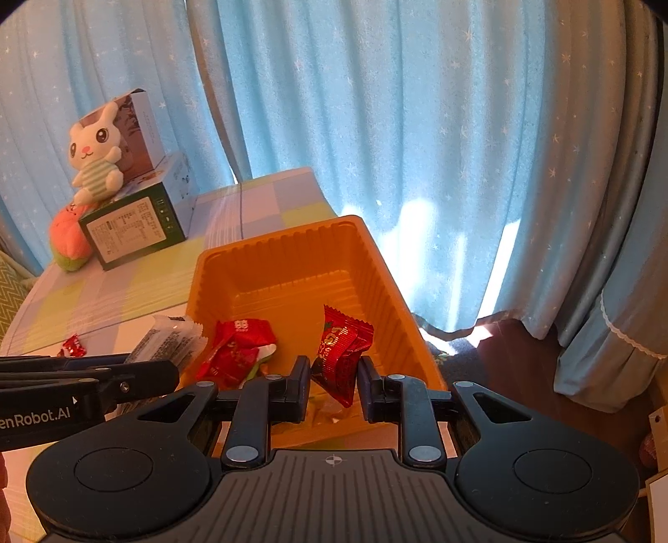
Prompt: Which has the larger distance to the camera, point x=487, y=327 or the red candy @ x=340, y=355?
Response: point x=487, y=327

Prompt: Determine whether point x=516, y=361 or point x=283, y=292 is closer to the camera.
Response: point x=283, y=292

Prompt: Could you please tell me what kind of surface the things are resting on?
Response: A table with a checked tablecloth

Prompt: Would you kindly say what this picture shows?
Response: A black robot gripper holds a red wrapped packet over an orange plastic bin that has more packets in it.

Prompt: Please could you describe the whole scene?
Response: A black two-fingered gripper is holding a shiny red packet above an orange bin containing other wrapped items, on a table with a checked cloth. To the left, a white rabbit plush toy sits by some boxes, with part of another black robotic device nearer the camera. Light blue curtains with a star pattern hang behind the table, with sunlight coming through.

